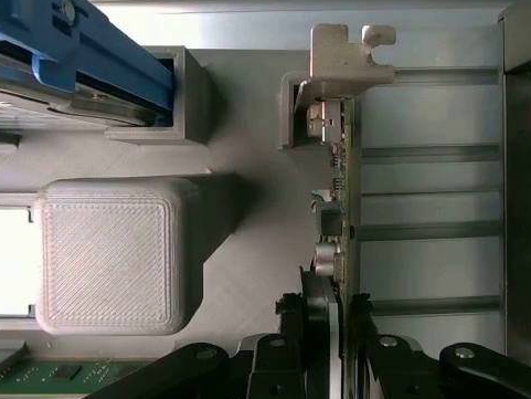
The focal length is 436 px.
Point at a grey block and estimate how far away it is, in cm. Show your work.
Position in the image: (112, 257)
Edges: (141, 176), (145, 335)
Span in the image = √((145 - 141)² + (335 - 176)²) = 159 px
True span ≈ 2.9 cm
Depth = focal length · true span / span in the image = 436 · 2.9 / 159 = 8.0 cm
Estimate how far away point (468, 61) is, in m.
0.223
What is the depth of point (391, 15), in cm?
22.2
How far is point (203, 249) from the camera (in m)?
0.099
